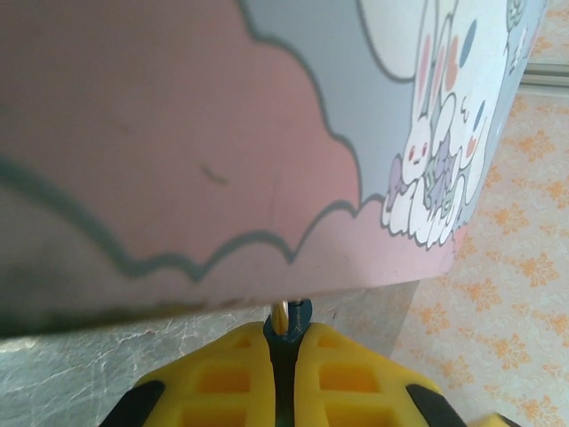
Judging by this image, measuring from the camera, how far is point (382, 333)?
458 mm

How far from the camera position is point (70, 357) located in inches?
3.97

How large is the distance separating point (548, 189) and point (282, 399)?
708 millimetres

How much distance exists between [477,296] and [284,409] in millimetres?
650

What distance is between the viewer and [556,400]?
53.3 cm

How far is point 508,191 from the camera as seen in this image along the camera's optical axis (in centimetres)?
62.9

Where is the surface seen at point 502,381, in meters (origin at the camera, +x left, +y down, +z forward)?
(-0.365, 0.274, 0.568)

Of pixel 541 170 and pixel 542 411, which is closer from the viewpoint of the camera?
pixel 542 411

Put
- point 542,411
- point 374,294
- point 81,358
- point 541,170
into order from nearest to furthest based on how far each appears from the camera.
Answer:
1. point 81,358
2. point 374,294
3. point 542,411
4. point 541,170

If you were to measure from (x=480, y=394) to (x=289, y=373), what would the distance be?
656 millimetres

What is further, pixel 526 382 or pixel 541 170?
pixel 541 170

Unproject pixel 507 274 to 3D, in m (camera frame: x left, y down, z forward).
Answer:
(-0.393, 0.104, 0.600)

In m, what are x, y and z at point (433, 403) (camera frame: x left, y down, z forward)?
(-0.025, 0.031, 0.057)

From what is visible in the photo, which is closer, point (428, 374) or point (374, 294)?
point (374, 294)

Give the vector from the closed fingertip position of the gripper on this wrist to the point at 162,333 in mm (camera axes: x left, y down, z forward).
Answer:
(45, 9, 35)

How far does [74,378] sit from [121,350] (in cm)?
1.5

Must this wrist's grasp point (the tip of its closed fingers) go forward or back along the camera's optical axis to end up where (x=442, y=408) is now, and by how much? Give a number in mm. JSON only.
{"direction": "back", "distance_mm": 38}

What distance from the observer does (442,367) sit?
2.002 feet

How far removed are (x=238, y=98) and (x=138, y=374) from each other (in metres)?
0.12

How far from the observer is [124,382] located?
0.395 ft

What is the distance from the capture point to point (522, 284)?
0.59m

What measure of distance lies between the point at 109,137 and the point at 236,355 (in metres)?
0.05

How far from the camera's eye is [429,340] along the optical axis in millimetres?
630

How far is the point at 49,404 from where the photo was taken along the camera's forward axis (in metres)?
0.10

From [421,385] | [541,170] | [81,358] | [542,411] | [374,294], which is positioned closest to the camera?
[421,385]

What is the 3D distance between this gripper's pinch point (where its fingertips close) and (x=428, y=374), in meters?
0.64

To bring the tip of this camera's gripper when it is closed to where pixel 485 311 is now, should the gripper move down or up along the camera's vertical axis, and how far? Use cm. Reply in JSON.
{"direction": "down", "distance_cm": 13.4}
